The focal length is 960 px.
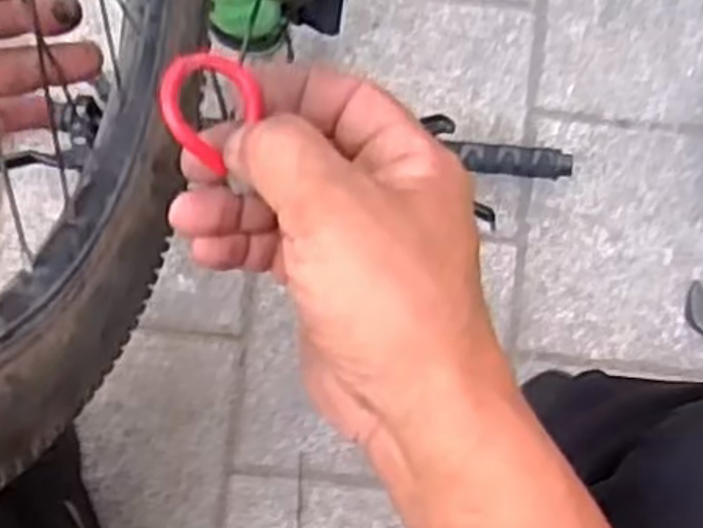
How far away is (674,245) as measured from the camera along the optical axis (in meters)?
0.92

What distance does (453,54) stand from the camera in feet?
3.23

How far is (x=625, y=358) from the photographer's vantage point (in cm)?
89.8

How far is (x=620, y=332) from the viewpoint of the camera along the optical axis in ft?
2.95

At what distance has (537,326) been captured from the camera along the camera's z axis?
0.91m

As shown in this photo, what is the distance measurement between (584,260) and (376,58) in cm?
29.1

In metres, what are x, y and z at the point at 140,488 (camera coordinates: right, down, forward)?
(-0.190, 0.206, 0.877)

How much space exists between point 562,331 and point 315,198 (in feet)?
2.14

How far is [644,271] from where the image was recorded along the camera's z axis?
3.000 feet

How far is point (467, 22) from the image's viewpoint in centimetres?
99.0

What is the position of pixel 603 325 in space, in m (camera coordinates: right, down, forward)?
(0.245, 0.060, 0.902)

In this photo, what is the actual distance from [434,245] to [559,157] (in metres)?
0.62

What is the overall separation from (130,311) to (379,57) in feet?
1.93

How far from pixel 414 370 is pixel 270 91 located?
122mm

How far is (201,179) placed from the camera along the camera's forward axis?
360 millimetres

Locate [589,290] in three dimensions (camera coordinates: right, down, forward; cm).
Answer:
(23.3, 2.7, 91.2)

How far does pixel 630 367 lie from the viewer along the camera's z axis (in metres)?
0.90
